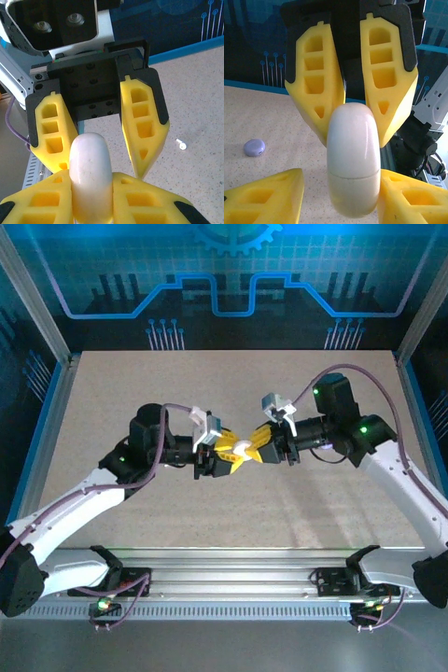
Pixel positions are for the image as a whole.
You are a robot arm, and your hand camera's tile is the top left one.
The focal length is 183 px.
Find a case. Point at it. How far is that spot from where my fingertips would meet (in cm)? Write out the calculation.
Where the fingertips would meet: at (93, 181), depth ≈ 9.3 cm
Case: at (89, 168), depth ≈ 7.8 cm
Ahead = object depth - fingertip depth = 7.8 - 9.3 = -1.5 cm
Right of the fingertips ≈ -0.2 cm
Down from the fingertips ≈ -1.1 cm
Straight-line distance = √(ahead² + right² + down²) = √((-1.5)² + (-0.2)² + (-1.1)²) = 1.9 cm
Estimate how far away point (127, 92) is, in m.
0.12
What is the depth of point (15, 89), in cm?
42.9
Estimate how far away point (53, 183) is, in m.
0.08
